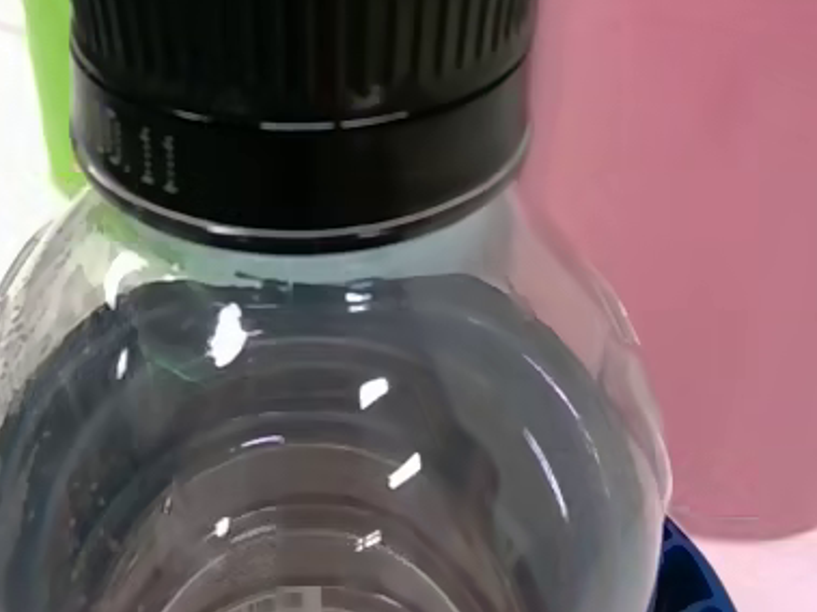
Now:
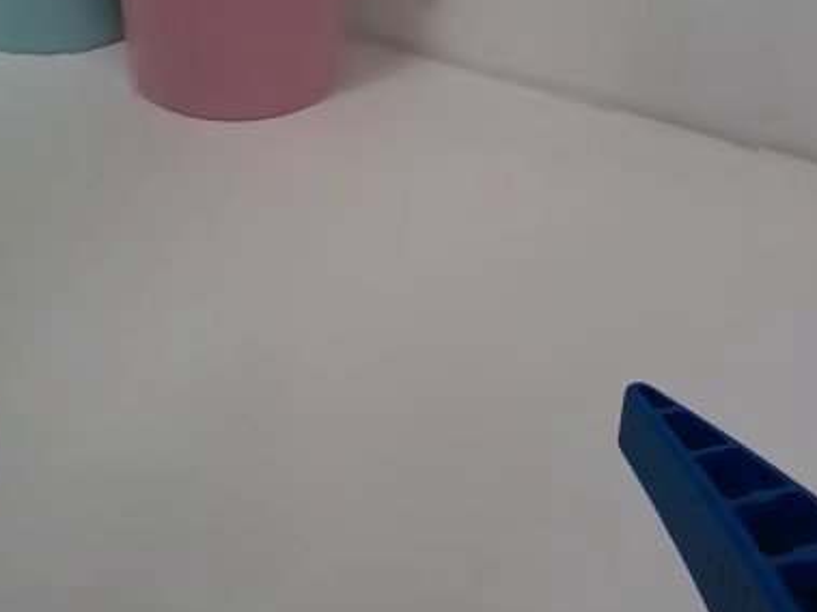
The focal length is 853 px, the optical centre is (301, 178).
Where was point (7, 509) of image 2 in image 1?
out of view
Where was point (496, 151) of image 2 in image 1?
out of view
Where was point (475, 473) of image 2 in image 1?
out of view
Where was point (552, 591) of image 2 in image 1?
out of view
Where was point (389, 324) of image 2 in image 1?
out of view
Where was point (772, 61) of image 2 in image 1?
out of view
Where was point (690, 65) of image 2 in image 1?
out of view
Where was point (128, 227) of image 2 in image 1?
out of view
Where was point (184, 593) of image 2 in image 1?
out of view
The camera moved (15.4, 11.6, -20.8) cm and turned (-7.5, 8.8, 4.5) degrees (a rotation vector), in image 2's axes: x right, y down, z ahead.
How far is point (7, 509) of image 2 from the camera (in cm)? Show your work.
Same point in image 1: out of view, so can't triangulate
Depth by eye ≈ 31.1 cm
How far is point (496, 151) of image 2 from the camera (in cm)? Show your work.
Same point in image 1: out of view, so can't triangulate
Depth by eye ≈ 51.9 cm
